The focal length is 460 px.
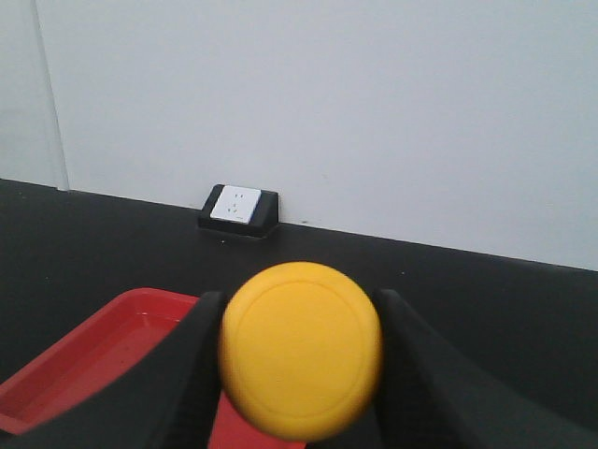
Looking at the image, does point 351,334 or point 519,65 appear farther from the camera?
point 519,65

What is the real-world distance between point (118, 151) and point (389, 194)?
2.069ft

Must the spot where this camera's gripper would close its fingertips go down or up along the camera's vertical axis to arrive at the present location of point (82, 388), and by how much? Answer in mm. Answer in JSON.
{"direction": "down", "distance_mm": 175}

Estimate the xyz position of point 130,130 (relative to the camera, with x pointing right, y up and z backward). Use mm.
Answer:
(-376, 179, -1047)

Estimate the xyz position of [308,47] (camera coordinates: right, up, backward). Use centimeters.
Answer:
(1.9, 29.4, -84.0)

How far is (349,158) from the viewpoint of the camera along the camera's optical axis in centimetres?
89.4

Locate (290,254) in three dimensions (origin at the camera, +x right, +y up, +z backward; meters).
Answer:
(-0.015, -0.083, -0.855)

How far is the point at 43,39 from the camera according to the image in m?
1.035

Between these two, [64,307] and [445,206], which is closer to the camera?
[64,307]

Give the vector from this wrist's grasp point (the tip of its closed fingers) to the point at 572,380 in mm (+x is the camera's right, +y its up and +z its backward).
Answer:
(331, -175, -444)

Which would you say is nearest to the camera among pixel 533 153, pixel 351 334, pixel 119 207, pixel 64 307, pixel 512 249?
pixel 351 334

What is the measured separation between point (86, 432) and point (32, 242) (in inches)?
37.82

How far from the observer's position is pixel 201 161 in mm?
1013

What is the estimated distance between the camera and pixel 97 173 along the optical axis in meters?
1.129

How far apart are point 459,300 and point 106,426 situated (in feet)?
2.356

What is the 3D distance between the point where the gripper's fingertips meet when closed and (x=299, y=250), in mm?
756

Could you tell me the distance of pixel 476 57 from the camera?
0.756 m

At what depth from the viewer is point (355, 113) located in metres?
0.856

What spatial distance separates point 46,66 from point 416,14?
0.821 meters

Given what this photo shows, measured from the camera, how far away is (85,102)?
1061mm

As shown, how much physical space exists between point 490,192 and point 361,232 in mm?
254

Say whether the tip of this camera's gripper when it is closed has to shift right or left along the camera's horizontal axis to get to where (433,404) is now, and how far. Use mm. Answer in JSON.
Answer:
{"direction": "right", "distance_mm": 21}

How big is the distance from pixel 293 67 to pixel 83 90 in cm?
50.9

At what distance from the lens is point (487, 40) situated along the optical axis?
0.742 metres

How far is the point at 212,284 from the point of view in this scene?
0.757 meters

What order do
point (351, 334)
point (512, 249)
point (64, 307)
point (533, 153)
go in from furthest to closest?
point (512, 249) → point (533, 153) → point (64, 307) → point (351, 334)

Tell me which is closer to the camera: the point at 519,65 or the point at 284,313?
the point at 284,313
